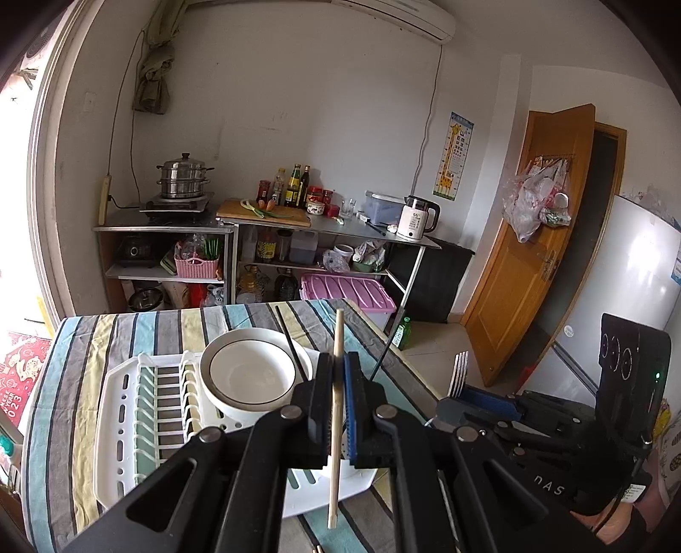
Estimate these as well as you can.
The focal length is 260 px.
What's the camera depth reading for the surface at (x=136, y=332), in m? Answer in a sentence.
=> The range from the camera to the surface at (x=136, y=332) is 0.39 metres.
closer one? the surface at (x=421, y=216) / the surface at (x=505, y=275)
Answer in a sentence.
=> Depth-wise, of the surface at (x=421, y=216) and the surface at (x=505, y=275), the nearer is the surface at (x=421, y=216).
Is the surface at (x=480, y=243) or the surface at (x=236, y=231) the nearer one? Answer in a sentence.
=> Of the two, the surface at (x=480, y=243) and the surface at (x=236, y=231), the one nearest the camera is the surface at (x=236, y=231).
